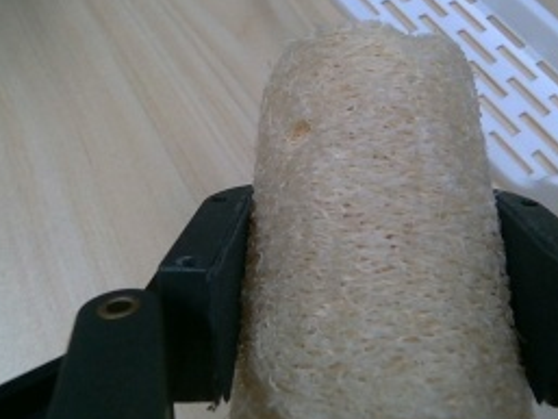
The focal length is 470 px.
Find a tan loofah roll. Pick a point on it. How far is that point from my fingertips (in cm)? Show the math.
Where the fingertips would meet: pixel (357, 214), depth ~ 11.2 cm
Tan loofah roll: pixel (381, 365), depth ~ 6.7 cm
Ahead = object depth - fingertip depth = 6.7 - 11.2 = -4.5 cm
Right of the fingertips ~ 0.0 cm
Down from the fingertips ~ 1.9 cm
Distance = sqrt(ahead**2 + right**2 + down**2) = sqrt((-4.5)**2 + 0.0**2 + 1.9**2) = 4.9 cm
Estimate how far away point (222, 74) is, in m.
0.191
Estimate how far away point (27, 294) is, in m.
0.146
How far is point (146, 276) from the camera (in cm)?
15.1
